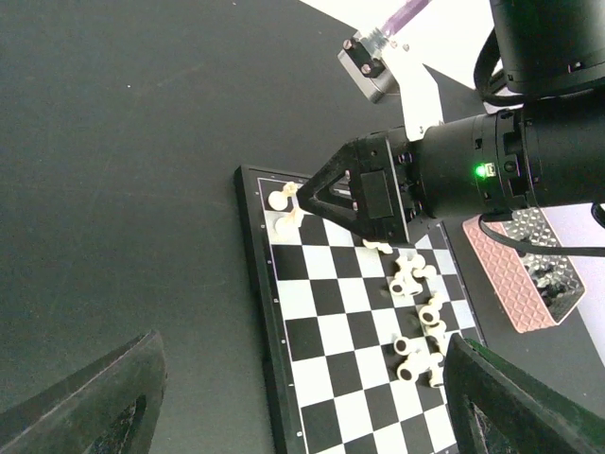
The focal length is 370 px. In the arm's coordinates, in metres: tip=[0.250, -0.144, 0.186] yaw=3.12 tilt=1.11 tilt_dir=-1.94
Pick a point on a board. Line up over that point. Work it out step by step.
Board: at (338, 401)
Going straight down, the gripper lands at: (141, 411)
Error right in the picture ≈ 0.139 m
Error up in the picture ≈ 0.015 m
Picture right, in the arm's axes = (cos(yaw), sin(yaw)) = (cos(3.12), sin(3.12)) = (-1.000, 0.022)
Picture up, in the arm's axes = (-sin(yaw), cos(yaw)) = (-0.022, -1.000)
Move = error right · picture right + error up · picture up = 0.139 · (-1.000, 0.022) + 0.015 · (-0.022, -1.000) = (-0.139, -0.012) m
Goal = tip + move = (0.250, -0.144) + (-0.139, -0.012) = (0.111, -0.156) m
Length of the move = √((-0.139)² + (-0.012)²) = 0.140 m
Lined up before moving (within 0.02 m)? 0.140 ≥ 0.02, so no
